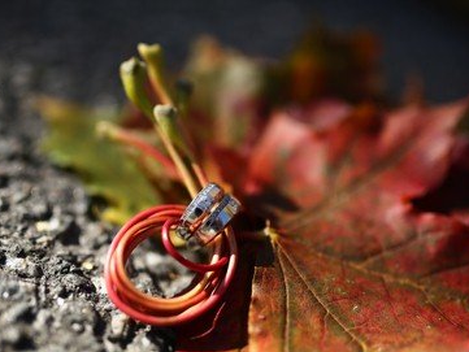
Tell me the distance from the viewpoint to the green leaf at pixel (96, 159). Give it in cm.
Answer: 34 cm or so.
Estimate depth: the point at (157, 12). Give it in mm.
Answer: Around 453 mm.
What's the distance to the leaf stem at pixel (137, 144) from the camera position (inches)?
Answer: It's about 12 in away.
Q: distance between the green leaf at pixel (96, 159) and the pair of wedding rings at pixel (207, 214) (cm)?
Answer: The distance is about 8 cm.
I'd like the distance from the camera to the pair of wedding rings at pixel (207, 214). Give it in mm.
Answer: I'd estimate 271 mm.
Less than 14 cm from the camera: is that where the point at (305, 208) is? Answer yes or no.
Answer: no
